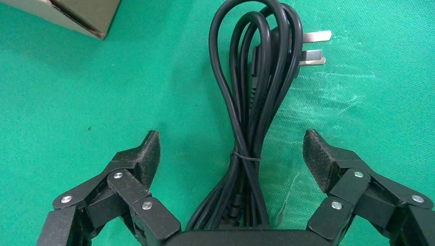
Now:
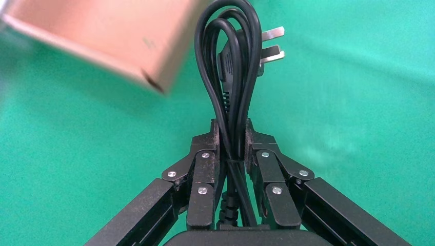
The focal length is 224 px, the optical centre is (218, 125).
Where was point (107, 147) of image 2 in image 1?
[26, 102]
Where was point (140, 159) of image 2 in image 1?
[69, 116]
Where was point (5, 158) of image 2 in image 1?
out of view
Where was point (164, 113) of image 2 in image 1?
[98, 50]
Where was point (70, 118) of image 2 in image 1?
out of view
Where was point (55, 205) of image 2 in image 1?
out of view
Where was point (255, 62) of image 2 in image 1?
moved
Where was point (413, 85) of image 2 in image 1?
out of view
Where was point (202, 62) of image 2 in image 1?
moved
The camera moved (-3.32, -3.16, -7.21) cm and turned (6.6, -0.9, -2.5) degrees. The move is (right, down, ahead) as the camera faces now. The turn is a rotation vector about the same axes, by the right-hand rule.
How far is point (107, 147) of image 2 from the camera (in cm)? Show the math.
In image 1: (26, 102)
Lens distortion: small
Without the rotation = (26, 102) rotated by (-6.6, 0.9, 2.5) degrees = (34, 120)
Parallax in x = 34 - 107 = -73 px
Pixels from centre = 34 - 218 = -184 px
Depth = (focal length · move right - pixels from centre · move ahead) / parallax = (224 · (-3.32) - (-184) · (-7.21)) / (-73) = (-743.68 - 1326.64) / (-73) = -2070.32 / (-73) = 28.4 cm
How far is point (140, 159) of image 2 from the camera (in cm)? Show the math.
In image 1: (69, 116)
Lens distortion: small
Without the rotation = (69, 116) rotated by (-6.6, 0.9, 2.5) degrees = (74, 135)
Parallax in x = 74 - 140 = -66 px
Pixels from centre = 74 - 218 = -144 px
Depth = (focal length · move right - pixels from centre · move ahead) / parallax = (224 · (-3.32) - (-144) · (-7.21)) / (-66) = (-743.68 - 1038.24) / (-66) = -1781.92 / (-66) = 27.0 cm
